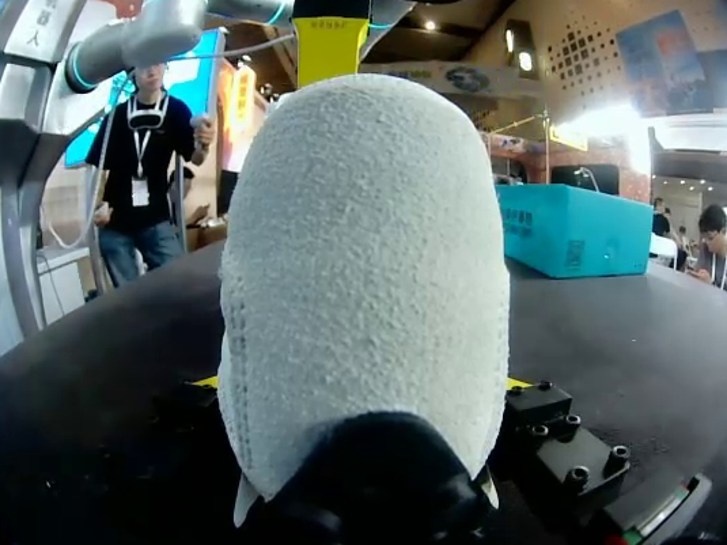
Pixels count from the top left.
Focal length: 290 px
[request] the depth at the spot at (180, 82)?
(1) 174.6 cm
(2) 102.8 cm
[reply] 2
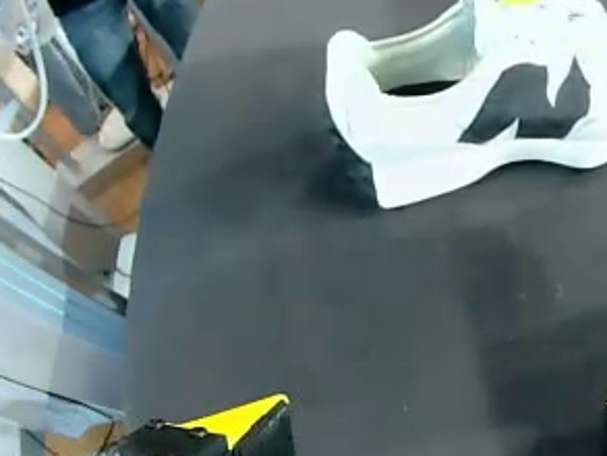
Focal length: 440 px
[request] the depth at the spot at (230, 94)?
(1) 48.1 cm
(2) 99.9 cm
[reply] 1
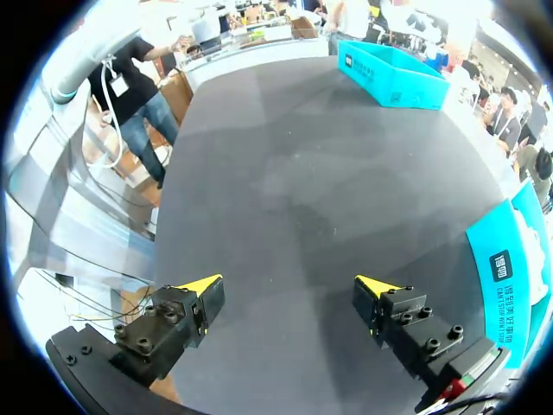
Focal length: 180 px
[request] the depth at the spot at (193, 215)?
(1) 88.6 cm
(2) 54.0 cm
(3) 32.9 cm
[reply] 3
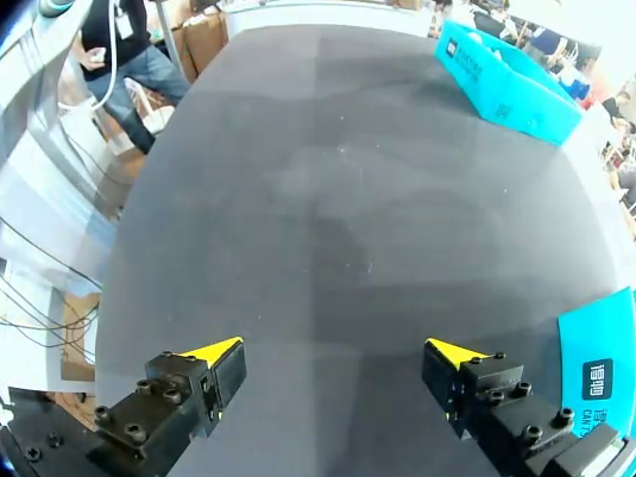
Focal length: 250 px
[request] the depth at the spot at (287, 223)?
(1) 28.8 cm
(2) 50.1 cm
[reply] 1
